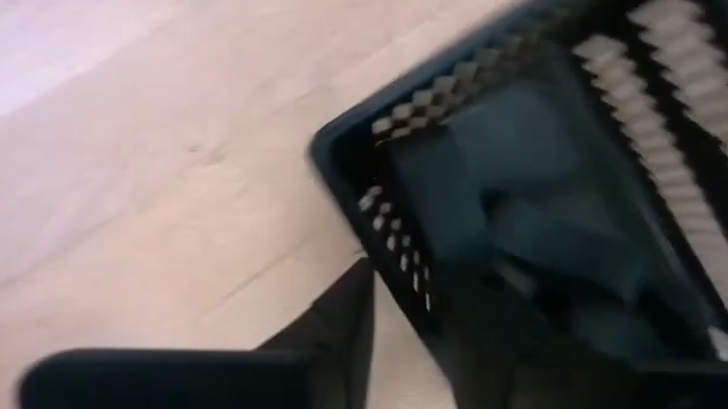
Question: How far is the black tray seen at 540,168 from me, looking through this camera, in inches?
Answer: 5.5 in

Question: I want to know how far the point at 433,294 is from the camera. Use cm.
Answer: 10.5 cm

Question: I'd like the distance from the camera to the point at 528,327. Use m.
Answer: 0.068 m

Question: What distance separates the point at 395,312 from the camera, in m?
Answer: 0.152 m

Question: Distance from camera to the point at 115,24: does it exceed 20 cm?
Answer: no

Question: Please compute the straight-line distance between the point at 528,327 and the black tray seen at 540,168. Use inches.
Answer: 3.4 in

